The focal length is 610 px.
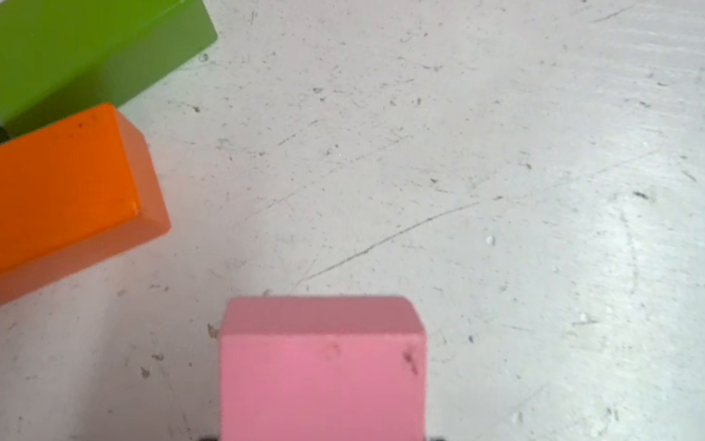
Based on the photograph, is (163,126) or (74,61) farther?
(163,126)

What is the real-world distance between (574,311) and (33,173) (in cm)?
14.4

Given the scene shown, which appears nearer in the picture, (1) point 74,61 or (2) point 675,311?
(1) point 74,61

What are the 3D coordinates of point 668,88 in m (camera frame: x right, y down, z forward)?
(0.092, -0.037, 0.182)

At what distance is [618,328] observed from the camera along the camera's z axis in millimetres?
172

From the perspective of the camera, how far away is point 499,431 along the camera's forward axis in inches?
6.62

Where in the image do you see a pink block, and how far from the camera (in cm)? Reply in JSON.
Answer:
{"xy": [322, 427], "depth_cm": 8.8}

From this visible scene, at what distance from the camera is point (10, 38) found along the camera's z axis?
14.8cm

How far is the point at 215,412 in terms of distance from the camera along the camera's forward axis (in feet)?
0.546

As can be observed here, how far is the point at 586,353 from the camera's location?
171 mm

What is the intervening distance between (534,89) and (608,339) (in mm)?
67

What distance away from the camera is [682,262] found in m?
0.175

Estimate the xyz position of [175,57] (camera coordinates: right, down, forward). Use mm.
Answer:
(-52, -45, 171)

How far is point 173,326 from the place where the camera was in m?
0.169

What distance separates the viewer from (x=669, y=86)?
18.2cm

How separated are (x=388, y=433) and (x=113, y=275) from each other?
0.356 ft

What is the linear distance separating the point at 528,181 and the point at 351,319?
0.100 meters
